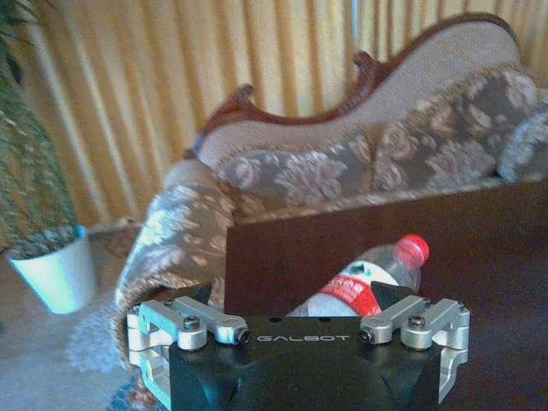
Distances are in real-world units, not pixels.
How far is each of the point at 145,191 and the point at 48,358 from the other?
112.2cm

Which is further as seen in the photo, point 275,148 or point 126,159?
point 126,159

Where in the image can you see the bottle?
[365,282]

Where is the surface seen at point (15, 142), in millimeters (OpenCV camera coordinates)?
(-1059, -275, 1362)

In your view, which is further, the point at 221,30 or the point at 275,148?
the point at 221,30

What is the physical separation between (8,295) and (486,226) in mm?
2243

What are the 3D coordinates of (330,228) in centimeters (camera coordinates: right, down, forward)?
(7.9, 2.7, 49.2)

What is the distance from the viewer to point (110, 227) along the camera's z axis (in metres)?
2.319

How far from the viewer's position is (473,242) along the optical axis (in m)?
0.426

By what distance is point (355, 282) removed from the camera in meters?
0.287

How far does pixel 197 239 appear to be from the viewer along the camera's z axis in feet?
3.118

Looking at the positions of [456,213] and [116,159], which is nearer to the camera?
[456,213]

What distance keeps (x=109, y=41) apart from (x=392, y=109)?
1.557m

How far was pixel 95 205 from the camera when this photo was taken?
7.265 feet

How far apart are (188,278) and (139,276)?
11.5 centimetres

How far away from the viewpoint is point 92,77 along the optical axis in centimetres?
187.8

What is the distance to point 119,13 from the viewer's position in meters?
1.787

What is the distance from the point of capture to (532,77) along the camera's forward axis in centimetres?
144.6
